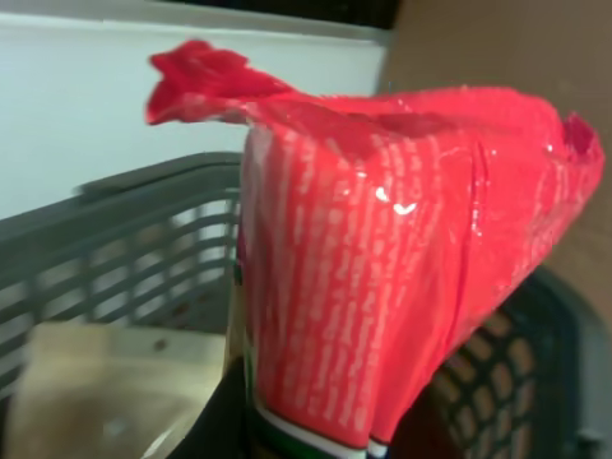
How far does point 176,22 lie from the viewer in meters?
0.42

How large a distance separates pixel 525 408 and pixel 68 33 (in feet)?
1.34

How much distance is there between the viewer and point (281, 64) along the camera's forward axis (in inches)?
22.87

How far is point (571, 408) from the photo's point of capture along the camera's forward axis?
18.5cm

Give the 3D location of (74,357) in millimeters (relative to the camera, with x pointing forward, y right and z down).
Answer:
(244, -144, 80)

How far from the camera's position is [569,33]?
0.66 meters

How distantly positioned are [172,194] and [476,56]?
0.63 meters

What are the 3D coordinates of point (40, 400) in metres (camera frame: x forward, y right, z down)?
(0.228, -0.157, 0.101)

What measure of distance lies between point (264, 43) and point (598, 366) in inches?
19.39

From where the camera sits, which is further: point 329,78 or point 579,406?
point 329,78

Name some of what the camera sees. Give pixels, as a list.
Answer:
- red packet (394,255)

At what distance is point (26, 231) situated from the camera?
8.91 inches

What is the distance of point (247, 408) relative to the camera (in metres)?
0.07

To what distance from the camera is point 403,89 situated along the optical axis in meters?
0.81

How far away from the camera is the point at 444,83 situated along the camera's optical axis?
0.77m

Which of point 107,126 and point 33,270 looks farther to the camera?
point 107,126

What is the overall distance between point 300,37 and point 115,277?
0.45 metres

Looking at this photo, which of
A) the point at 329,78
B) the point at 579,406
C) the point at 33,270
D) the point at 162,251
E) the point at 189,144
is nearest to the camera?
the point at 579,406
